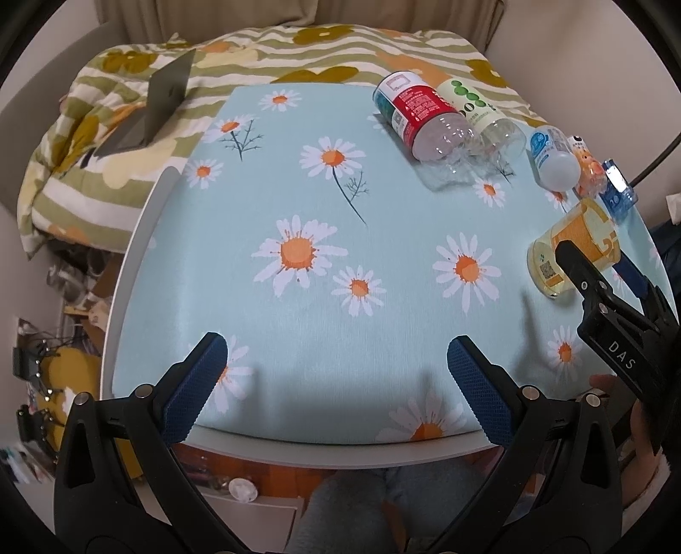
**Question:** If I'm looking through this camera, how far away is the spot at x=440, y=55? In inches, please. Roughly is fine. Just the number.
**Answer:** 32

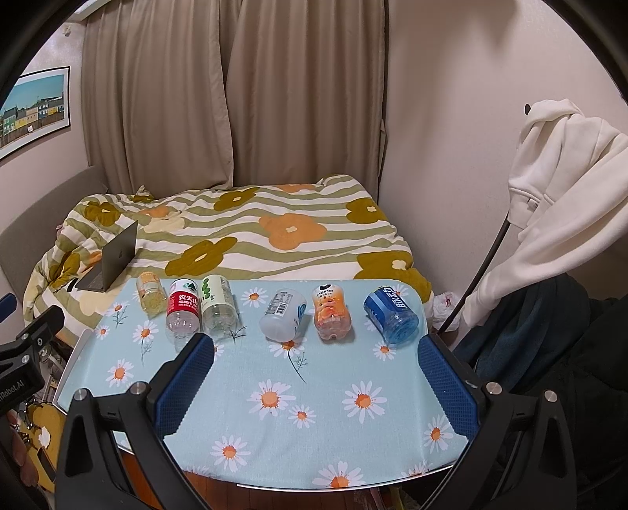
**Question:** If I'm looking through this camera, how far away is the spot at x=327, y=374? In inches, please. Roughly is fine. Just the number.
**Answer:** 14

